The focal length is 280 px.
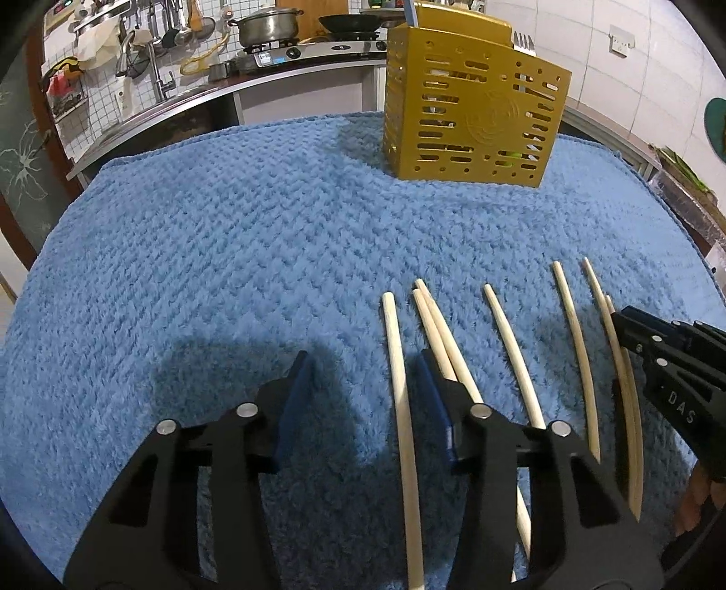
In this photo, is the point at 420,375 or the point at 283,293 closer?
the point at 420,375

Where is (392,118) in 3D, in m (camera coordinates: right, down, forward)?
(0.025, -0.144, 0.203)

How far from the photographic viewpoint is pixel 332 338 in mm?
132

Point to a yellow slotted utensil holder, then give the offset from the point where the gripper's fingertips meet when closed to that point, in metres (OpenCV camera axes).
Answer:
[472,118], offset (0.085, -0.168, 0.046)

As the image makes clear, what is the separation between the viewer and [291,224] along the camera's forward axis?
183 millimetres

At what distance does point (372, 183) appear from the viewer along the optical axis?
0.21 metres

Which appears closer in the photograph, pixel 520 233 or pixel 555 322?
pixel 555 322

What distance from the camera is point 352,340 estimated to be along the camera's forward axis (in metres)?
0.13

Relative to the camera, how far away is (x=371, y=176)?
0.727 feet

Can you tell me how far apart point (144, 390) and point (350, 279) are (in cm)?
13.2

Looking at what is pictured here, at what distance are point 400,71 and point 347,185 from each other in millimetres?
102

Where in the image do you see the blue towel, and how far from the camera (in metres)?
(226, 253), 0.166 metres

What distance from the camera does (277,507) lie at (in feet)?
0.27

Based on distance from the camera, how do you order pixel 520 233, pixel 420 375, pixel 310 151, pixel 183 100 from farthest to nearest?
pixel 183 100 → pixel 310 151 → pixel 520 233 → pixel 420 375

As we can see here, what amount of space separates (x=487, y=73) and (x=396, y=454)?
24.2 cm

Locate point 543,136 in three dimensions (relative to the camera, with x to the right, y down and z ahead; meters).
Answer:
(0.162, -0.137, 0.184)

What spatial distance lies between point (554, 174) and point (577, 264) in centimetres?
16.0

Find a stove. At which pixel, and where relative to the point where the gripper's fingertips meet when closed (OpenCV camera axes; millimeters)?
(324, 51), offset (-145, -938, 637)

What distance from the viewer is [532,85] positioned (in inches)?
5.80

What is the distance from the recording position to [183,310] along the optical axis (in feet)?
0.46
